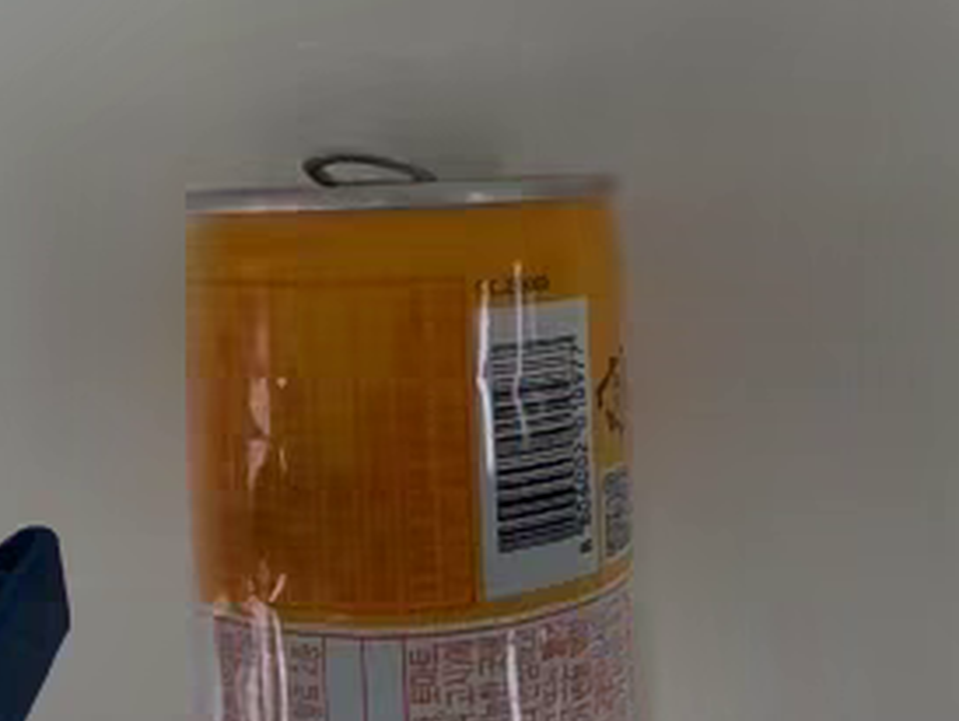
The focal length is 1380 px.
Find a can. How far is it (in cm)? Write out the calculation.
Position in the image: (411, 460)
Opposite edges: (211, 719), (631, 713)
Apparent size = √((631 - 211)² + (719 - 713)²) = 420 px
Physical size ≈ 4.8 cm
Distance = focal length · physical size / apparent size = 1380 · 4.8 / 420 = 15.8 cm
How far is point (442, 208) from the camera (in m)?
0.145
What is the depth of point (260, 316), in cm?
14.7
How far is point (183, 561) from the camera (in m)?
0.198
